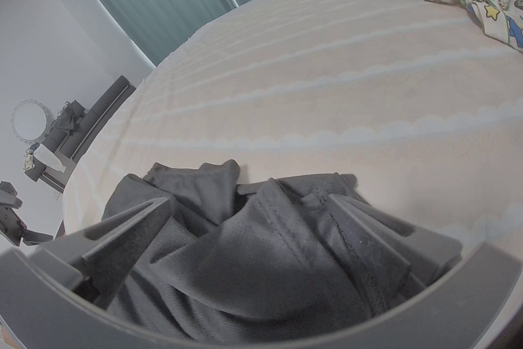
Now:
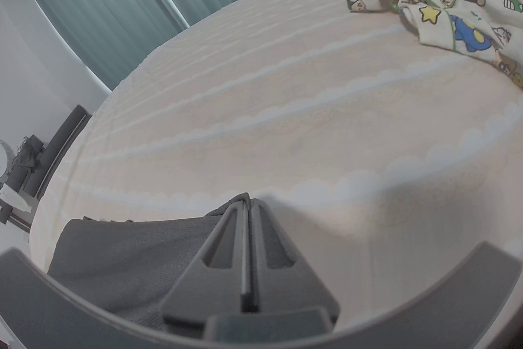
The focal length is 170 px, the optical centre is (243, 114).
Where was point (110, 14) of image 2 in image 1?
out of view
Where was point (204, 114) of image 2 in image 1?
[302, 69]
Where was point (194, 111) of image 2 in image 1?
[287, 67]
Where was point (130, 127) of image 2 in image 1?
[199, 86]
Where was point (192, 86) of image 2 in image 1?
[275, 49]
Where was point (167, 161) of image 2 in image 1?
[266, 107]
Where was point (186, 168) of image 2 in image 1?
[296, 112]
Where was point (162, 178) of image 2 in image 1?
[264, 122]
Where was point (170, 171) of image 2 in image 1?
[273, 116]
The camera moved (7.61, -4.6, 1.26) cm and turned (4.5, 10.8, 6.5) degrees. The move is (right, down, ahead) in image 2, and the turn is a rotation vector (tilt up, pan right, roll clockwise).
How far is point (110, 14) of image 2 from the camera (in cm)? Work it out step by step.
Match in image 1: out of view, so can't triangulate
Estimated depth ≈ 129.0 cm
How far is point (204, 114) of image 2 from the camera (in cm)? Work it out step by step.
Match in image 1: (302, 69)
Lens distortion: small
Without the rotation = (302, 69) rotated by (-4.5, -10.8, -6.5) degrees = (263, 80)
Parallax in x = 263 - 204 = 59 px
Pixels from centre = 263 - 243 = 20 px
Depth = (focal length · move right - pixels from centre · move ahead) / parallax = (170 · 7.61 - 20 · 1.26) / 59 = (1293.7 - 25.2) / 59 = 1268.5 / 59 = 21.5 cm
